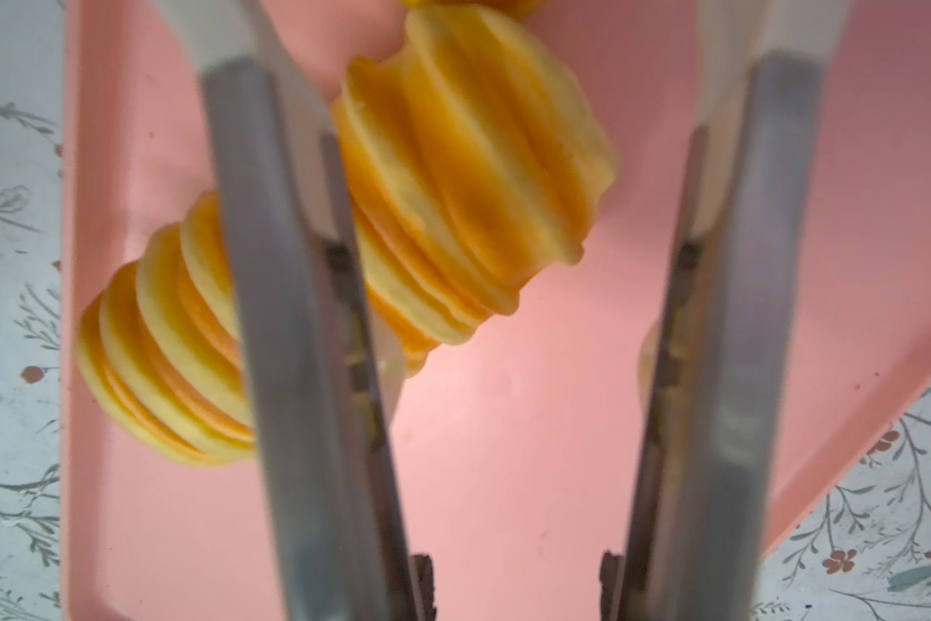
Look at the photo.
Query: How far are the gripper fingertips from the ridged golden spiral roll at x=491, y=149? (in m)
Result: 0.085 metres
